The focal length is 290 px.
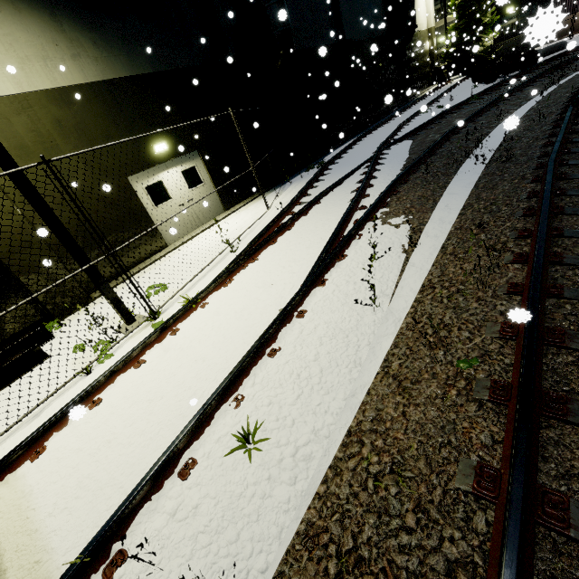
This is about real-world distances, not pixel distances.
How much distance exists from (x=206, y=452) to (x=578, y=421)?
112 inches

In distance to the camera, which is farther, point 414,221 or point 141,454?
point 414,221

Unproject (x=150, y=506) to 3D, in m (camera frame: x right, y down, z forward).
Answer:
(-1.15, 1.79, 2.39)

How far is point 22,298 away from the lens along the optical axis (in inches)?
293

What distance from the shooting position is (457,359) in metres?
2.67

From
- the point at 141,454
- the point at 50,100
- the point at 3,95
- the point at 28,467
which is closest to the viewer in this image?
the point at 141,454

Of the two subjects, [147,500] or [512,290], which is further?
[512,290]

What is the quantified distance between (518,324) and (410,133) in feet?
38.0

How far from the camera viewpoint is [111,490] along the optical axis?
2.66 meters

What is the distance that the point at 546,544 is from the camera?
1550 millimetres

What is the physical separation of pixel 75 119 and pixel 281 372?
371 inches

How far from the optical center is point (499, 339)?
2.66 m

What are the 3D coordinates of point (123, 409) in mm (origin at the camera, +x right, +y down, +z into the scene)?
(-2044, 1476, 3564)

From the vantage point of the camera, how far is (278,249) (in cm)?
630

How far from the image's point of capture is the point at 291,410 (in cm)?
280

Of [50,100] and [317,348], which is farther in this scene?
[50,100]

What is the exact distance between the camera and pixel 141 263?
962cm

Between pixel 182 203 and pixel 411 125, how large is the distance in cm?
1144

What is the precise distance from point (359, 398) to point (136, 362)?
335 centimetres

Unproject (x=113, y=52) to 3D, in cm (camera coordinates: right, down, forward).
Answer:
(-522, -705, 859)

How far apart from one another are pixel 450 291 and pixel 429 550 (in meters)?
2.63

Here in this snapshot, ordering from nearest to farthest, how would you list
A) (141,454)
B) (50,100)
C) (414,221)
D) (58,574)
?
(58,574)
(141,454)
(414,221)
(50,100)

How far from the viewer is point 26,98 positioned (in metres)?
7.24
